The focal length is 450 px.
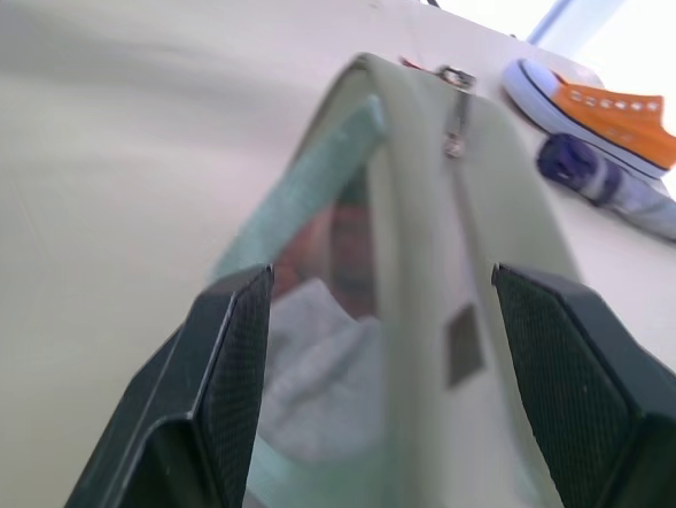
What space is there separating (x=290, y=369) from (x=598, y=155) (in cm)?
46.2

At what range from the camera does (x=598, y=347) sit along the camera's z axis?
6.4cm

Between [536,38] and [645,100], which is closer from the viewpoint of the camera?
[645,100]

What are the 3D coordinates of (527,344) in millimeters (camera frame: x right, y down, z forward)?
(36, 17, 85)

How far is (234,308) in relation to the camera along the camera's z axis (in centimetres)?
7.4

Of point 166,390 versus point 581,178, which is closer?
point 166,390

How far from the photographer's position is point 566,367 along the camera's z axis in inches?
2.75

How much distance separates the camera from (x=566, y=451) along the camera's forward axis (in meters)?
0.070

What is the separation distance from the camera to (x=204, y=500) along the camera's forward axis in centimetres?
6.5

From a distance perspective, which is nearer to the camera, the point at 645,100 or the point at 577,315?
the point at 577,315

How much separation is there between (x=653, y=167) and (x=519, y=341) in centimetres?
66.9

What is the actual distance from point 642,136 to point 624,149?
25 mm

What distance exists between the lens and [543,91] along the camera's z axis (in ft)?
1.816

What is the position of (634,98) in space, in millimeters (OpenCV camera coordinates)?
(356, -187, 537)

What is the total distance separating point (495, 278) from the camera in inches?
4.02

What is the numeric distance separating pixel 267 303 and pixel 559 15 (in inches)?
49.89

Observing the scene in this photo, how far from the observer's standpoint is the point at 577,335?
0.068 metres

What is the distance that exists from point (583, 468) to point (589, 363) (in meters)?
0.016

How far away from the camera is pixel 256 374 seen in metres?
0.085

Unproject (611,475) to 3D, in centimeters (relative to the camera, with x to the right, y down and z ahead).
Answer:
(3.7, 3.0, 6.0)

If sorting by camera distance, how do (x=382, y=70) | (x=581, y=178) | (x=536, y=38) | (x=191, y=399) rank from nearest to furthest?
(x=191, y=399) → (x=382, y=70) → (x=581, y=178) → (x=536, y=38)

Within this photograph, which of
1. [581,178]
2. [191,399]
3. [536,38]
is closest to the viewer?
[191,399]

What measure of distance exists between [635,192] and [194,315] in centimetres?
57.3
